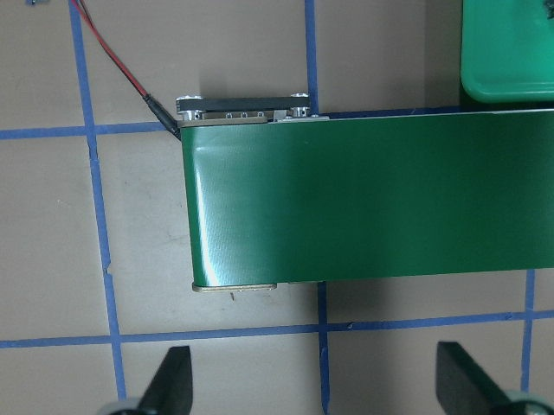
Distance from the fingertips to the green tray at (508, 34): 0.41 m.
